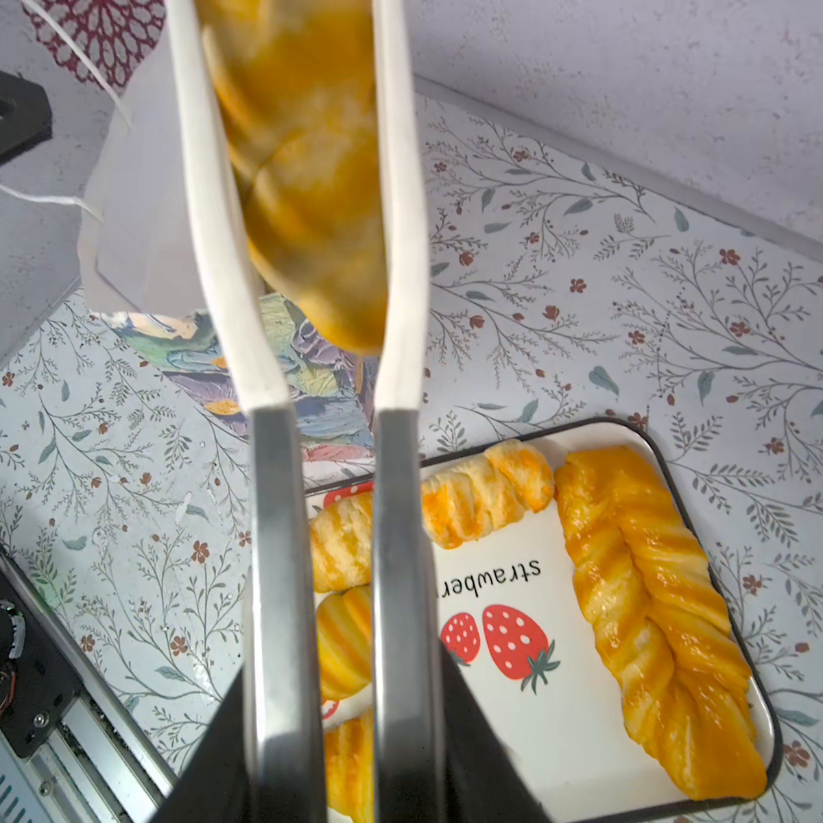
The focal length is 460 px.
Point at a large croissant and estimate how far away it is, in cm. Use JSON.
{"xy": [650, 601], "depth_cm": 34.9}
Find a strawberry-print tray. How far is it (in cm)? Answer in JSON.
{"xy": [586, 769], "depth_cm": 34.1}
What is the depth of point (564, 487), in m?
0.384
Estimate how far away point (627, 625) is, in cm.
33.8
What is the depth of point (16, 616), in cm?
44.0
